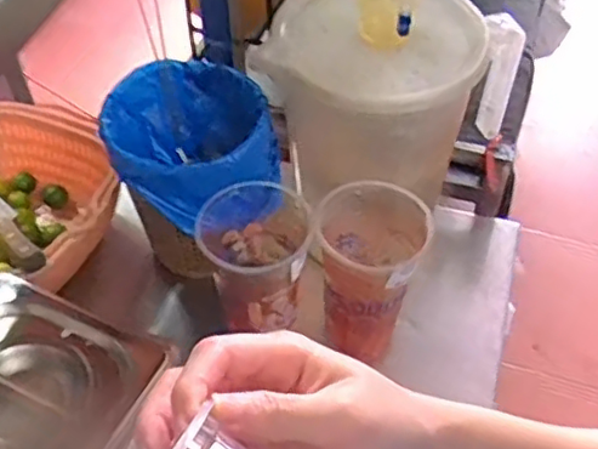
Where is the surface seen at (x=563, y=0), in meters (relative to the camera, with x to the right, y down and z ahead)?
(0.676, -0.572, 1.869)

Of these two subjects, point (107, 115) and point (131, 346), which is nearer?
point (131, 346)

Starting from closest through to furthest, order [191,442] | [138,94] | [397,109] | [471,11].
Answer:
[191,442] < [397,109] < [471,11] < [138,94]

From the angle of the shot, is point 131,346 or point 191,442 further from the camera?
point 131,346

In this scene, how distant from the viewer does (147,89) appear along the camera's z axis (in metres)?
0.692

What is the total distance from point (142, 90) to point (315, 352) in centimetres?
44.5

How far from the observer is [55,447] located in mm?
524

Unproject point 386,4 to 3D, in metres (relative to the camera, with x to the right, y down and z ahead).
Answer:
(0.068, -0.171, 0.572)

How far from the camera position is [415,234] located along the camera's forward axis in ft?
2.096

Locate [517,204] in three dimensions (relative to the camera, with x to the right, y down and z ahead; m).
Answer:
(0.776, -0.071, 2.588)

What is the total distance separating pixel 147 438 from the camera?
0.275 metres

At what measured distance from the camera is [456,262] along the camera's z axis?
0.761 m

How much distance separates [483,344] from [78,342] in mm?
379

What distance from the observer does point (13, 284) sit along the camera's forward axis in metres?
0.612

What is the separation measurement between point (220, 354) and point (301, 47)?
14.18 inches

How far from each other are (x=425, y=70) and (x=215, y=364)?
14.66 inches

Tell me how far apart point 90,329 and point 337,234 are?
0.740 ft

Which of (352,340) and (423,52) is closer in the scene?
(423,52)

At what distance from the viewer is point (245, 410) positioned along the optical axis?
0.886ft

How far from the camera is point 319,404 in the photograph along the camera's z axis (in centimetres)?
28.0

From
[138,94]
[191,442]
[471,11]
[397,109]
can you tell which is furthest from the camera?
[138,94]

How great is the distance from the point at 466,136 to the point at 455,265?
5.78 inches

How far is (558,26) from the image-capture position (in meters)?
1.944
